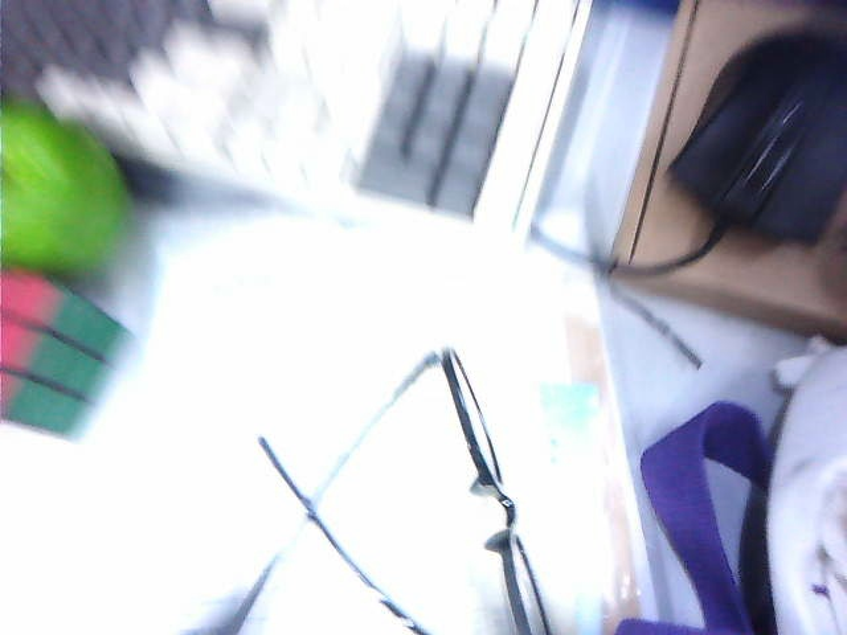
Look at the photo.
sideways offset of the purple strap at pixel (724, 435) from fingertips:
Right 12.9 centimetres.
the purple strap at pixel (724, 435) forward distance from tips along the tool axis:
12.9 centimetres.
